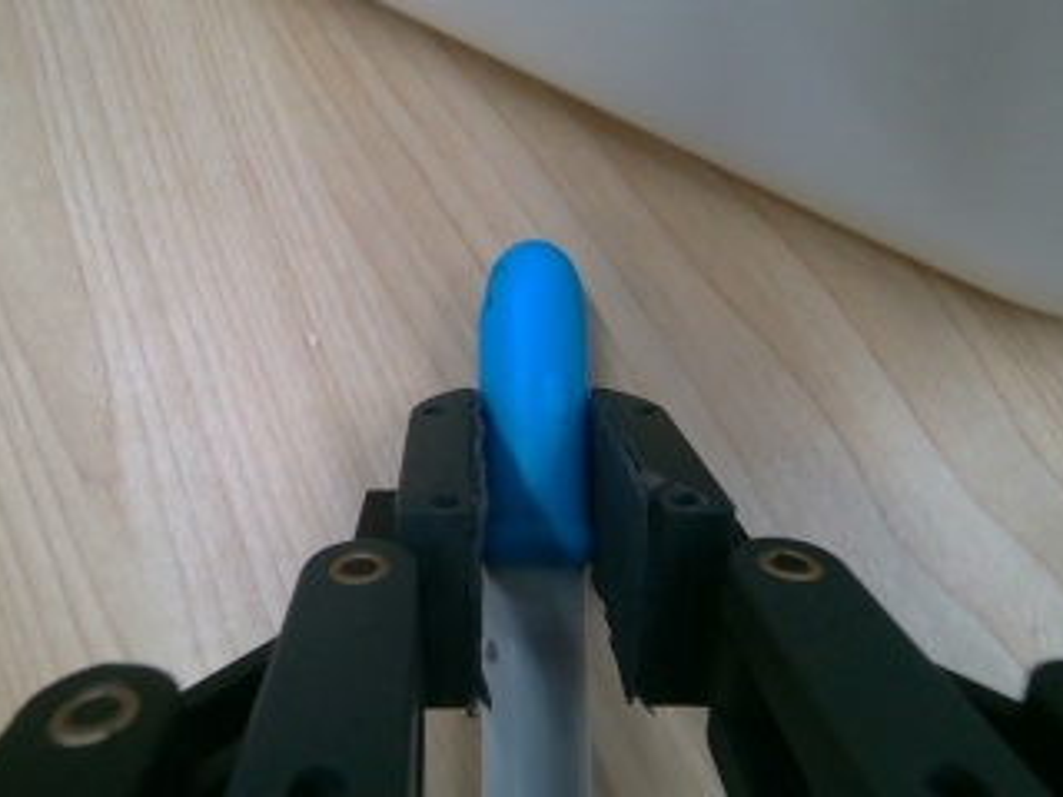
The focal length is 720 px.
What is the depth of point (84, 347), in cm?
11.8
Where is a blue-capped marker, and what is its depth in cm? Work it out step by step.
Pixel: (529, 313)
Endpoints: (483, 403), (586, 401)
Span in pixels = sqrt((586 - 483)^2 + (403 - 401)^2) = 103 px
True span: about 1.3 cm
Distance = focal length * true span / span in pixels = 720 * 1.3 / 103 = 9.1 cm
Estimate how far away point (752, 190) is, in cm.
12.5
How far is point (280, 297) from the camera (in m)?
0.120
